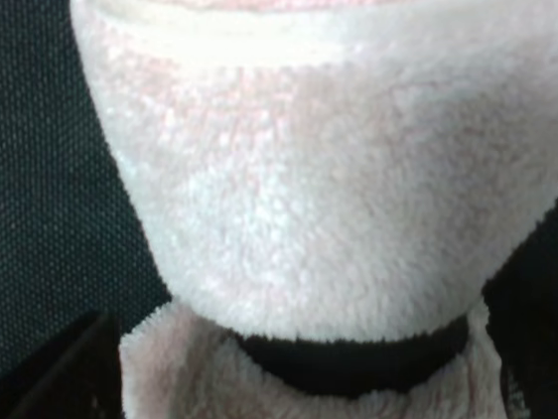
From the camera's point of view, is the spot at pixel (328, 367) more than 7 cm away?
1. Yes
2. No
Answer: 1
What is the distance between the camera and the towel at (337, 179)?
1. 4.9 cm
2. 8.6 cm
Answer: 2
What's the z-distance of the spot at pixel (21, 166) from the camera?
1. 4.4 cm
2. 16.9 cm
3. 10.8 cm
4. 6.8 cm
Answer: 2
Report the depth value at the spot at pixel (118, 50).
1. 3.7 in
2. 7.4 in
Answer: 1
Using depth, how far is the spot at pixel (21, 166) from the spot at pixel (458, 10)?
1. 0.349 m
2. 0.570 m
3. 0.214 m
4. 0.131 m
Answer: 4
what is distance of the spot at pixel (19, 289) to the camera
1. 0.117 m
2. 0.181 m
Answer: 2
